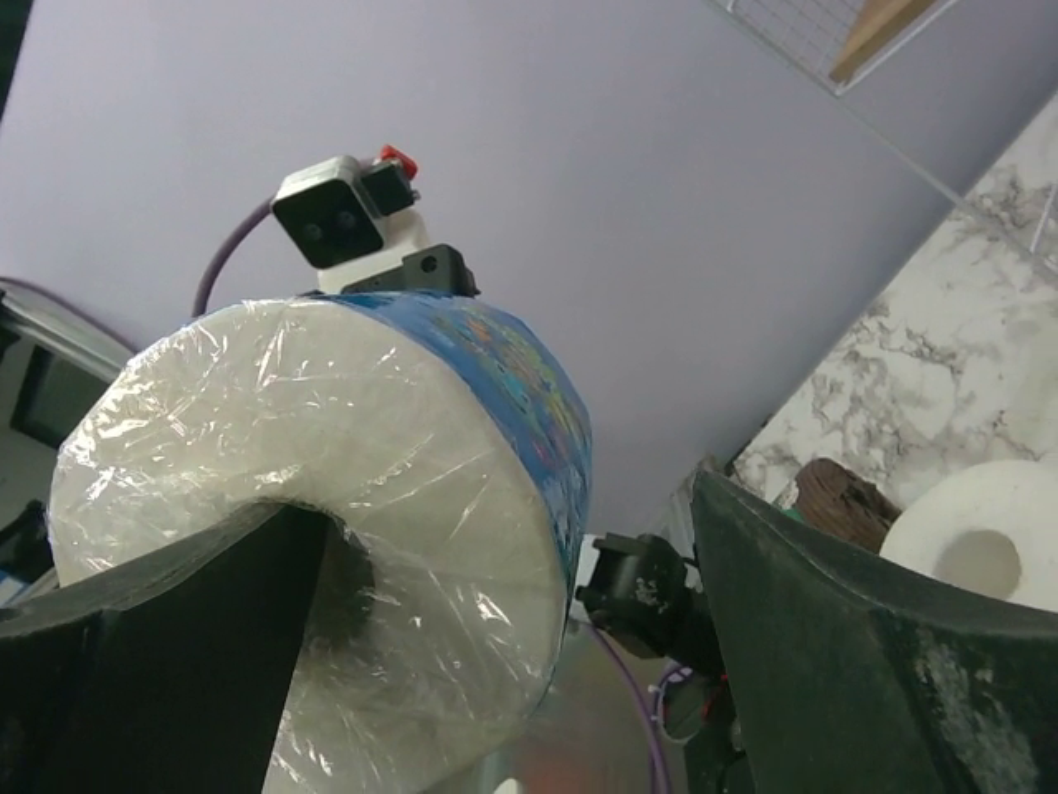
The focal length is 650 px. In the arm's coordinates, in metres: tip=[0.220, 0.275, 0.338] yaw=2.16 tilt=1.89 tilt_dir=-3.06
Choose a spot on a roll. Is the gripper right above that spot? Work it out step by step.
Roll: pixel (405, 414)
Where the gripper would land: right of the picture
Gap right in the picture ≈ 0.011 m, ignoring height (the point only appears left of the landing spot because of the viewpoint)
Gap up in the picture ≈ -0.023 m
Picture right, in the arm's axes = (cos(yaw), sin(yaw)) = (cos(2.16), sin(2.16)) = (-0.556, 0.831)
Picture up, in the arm's axes = (-sin(yaw), cos(yaw)) = (-0.831, -0.556)
Move = gap right · picture right + gap up · picture up = 0.011 · (-0.556, 0.831) + (-0.023) · (-0.831, -0.556) = (0.013, 0.022) m
New position = tip + move = (0.220, 0.275) + (0.013, 0.022) = (0.233, 0.297) m
Distance to move = √(0.013² + 0.022²) = 0.026 m
Lined up (within 0.02 m)? 0.026 ≥ 0.02, so no
